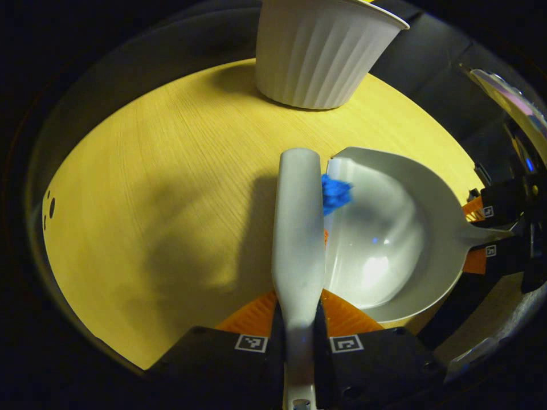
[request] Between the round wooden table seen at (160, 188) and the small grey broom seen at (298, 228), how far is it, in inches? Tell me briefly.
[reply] Just about 7.8 inches.
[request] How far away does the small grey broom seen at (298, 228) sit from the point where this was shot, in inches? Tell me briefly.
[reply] Around 4.4 inches.
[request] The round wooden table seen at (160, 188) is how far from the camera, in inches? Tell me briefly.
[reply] 8.2 inches from the camera.
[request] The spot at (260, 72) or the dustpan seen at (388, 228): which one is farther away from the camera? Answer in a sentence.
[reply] I think the spot at (260, 72).
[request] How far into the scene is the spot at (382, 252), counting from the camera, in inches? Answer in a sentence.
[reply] I'd say 7.1 inches.
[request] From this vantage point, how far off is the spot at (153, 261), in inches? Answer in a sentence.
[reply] It's 6.9 inches away.
